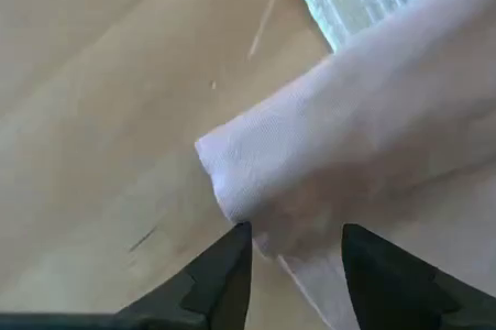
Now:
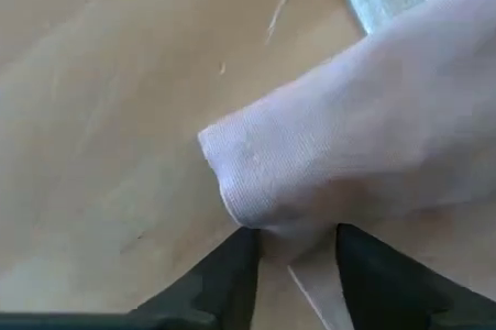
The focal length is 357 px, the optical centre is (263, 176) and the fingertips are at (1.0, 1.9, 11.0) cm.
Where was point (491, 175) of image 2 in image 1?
[450, 157]
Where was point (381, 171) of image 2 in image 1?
[350, 161]
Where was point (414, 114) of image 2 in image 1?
[374, 116]
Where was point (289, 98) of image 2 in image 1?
[270, 108]
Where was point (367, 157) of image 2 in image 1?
[337, 153]
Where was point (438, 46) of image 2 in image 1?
[391, 58]
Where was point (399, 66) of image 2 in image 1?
[358, 78]
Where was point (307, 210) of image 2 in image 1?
[292, 202]
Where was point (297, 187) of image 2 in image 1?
[279, 183]
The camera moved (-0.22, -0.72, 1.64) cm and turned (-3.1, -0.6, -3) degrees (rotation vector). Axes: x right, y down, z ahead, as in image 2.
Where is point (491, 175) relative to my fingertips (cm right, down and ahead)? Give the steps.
Match in image 1: (450, 157)
Lens distortion: small
With the camera's turn undone = (450, 157) rotated by (3.1, 0.6, 3) degrees = (457, 147)
Shift in x = 457 - 491 = -34 px
Pixels from centre = 457 - 263 = 194 px
Depth = (focal length · move right - pixels from centre · move ahead) / shift = (357 · (-0.22) - 194 · 1.64) / (-34) = (-78.54 - 318.16) / (-34) = -396.7 / (-34) = 11.7 cm
Right of the camera = (x - centre x) · depth / focal length = (491 - 263) · 11.7 / 357 = 7.5 cm
Down from the camera = (y - centre y) · depth / focal length = (175 - 176) · 11.7 / 357 = 0.0 cm
Offset = (right, down, depth) - fingertips = (7.5, 0.0, 11.7) - (1.0, 1.9, 11.0) = (6.5, -1.9, 0.7) cm
Between the fingers? no
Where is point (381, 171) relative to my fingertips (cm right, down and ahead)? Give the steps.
Match in image 1: (350, 161)
Lens distortion: small
With the camera's turn undone = (350, 161) rotated by (3.1, 0.6, 3) degrees = (355, 146)
Shift in x = 355 - 381 = -26 px
Pixels from centre = 355 - 263 = 92 px
Depth = (focal length · move right - pixels from centre · move ahead) / shift = (357 · (-0.22) - 92 · 1.64) / (-26) = (-78.54 - 150.88) / (-26) = -229.42 / (-26) = 8.8 cm
Right of the camera = (x - centre x) · depth / focal length = (381 - 263) · 8.8 / 357 = 2.9 cm
Down from the camera = (y - centre y) · depth / focal length = (171 - 176) · 8.8 / 357 = -0.1 cm
Offset = (right, down, depth) - fingertips = (2.9, -0.1, 8.8) - (1.0, 1.9, 11.0) = (1.9, -2.0, -2.2) cm
Between the fingers? no
